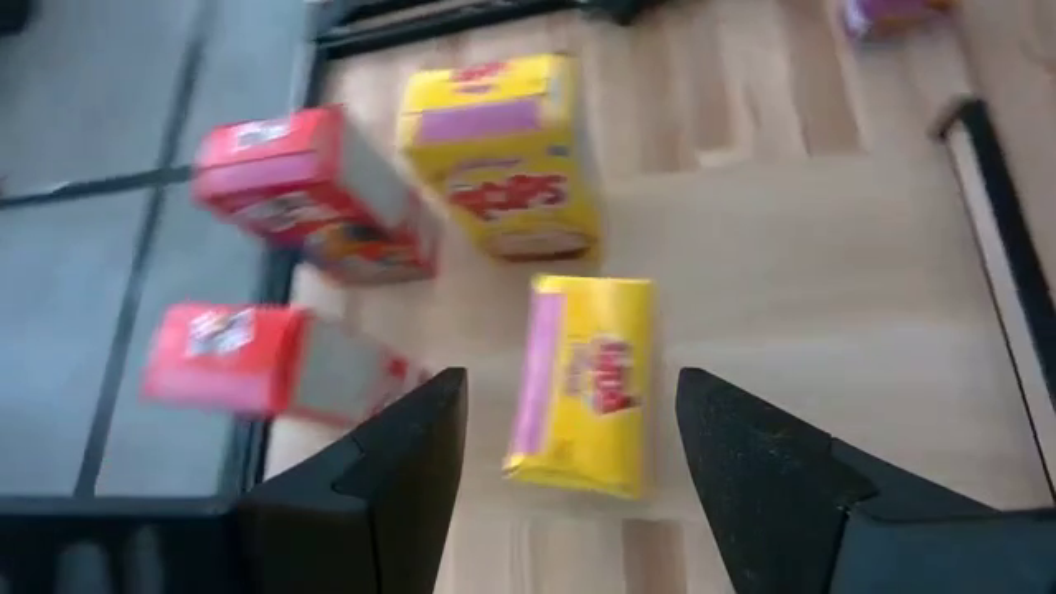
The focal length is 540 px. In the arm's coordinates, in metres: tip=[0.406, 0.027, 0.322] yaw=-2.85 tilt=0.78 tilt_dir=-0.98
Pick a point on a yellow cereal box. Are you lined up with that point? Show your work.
Yellow cereal box: pixel (578, 439)
Spot straight below the gripper: (622, 438)
Error right in the picture ≈ -0.014 m
Error up in the picture ≈ 0.000 m
Picture right, in the arm's axes = (cos(yaw), sin(yaw)) = (cos(-2.85), sin(-2.85)) = (-0.958, -0.287)
Picture up, in the arm's axes = (-sin(yaw), cos(yaw)) = (0.287, -0.958)
Move = error right × picture right + error up × picture up = -0.014 × (-0.958, -0.287) + 0.000 × (0.287, -0.958) = (0.013, 0.004) m
Target = tip + move = (0.406, 0.027) + (0.013, 0.004) = (0.419, 0.031) m
Length of the move = √(0.013² + 0.004²) = 0.014 m
Lined up (within 0.02 m)? 0.014 < 0.02, so yes
